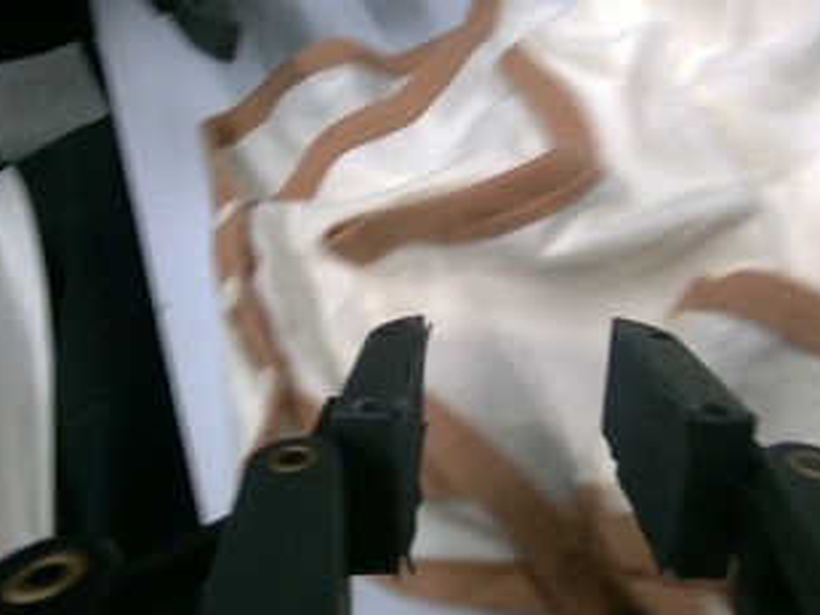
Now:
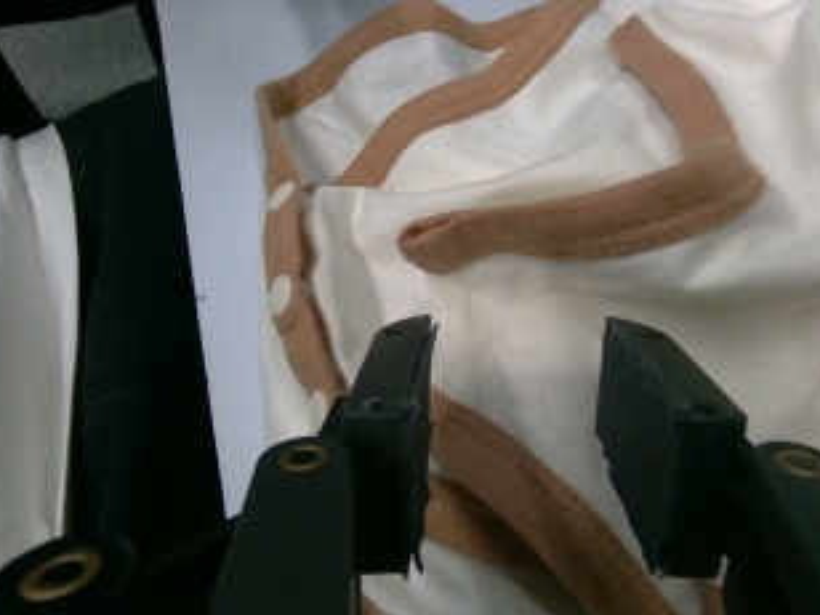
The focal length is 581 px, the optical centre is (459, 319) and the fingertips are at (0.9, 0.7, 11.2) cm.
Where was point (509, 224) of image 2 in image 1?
[410, 219]
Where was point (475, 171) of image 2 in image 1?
[391, 181]
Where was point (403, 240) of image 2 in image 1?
[327, 239]
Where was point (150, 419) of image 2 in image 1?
[124, 427]
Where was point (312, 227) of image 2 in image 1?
[255, 236]
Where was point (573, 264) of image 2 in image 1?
[463, 247]
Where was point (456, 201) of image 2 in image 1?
[374, 205]
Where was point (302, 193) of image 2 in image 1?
[244, 209]
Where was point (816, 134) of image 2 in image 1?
[648, 133]
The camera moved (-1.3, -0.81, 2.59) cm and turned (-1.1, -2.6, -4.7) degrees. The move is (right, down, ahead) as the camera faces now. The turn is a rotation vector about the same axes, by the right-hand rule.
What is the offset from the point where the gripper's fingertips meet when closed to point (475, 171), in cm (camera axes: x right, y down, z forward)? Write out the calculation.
In image 1: (391, 181)
Lens distortion: small
With the camera's turn undone = (391, 181) rotated by (1.1, 2.6, 4.7) degrees = (429, 166)
Shift in x = 429 - 475 = -46 px
Pixels from centre = 429 - 459 = -30 px
Depth = (focal length * move right - pixels from centre * move ahead) / shift = (581 * (-1.3) - (-30) * 2.59) / (-46) = (-755.3 - (-77.7)) / (-46) = -677.6 / (-46) = 14.7 cm
Right of the camera = (x - centre x) * depth / focal length = (475 - 459) * 14.7 / 581 = 0.4 cm
Down from the camera = (y - centre y) * depth / focal length = (171 - 319) * 14.7 / 581 = -3.7 cm
Offset = (right, down, depth) - fingertips = (0.4, -3.7, 14.7) - (0.9, 0.7, 11.2) = (-0.5, -4.4, 3.5) cm
Between the fingers? no
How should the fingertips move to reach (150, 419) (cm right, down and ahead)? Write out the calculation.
In image 1: (124, 427)
Lens distortion: small
With the camera's turn undone = (124, 427) rotated by (1.1, 2.6, 4.7) degrees = (152, 387)
Shift in y = 387 - 419 = -32 px
Pixels from centre = 387 - 319 = 68 px
Depth = (focal length * move down - pixels from centre * move ahead) / shift = (581 * (-0.81) - 68 * 2.59) / (-32) = (-470.61 - 176.12) / (-32) = -646.73 / (-32) = 20.2 cm
Right of the camera ~ -10.9 cm
Down from the camera ~ 3.5 cm
Offset = (right, down, depth) - fingertips = (-10.9, 3.5, 20.2) - (0.9, 0.7, 11.2) = (-11.8, 2.8, 9.0) cm
Between the fingers? no
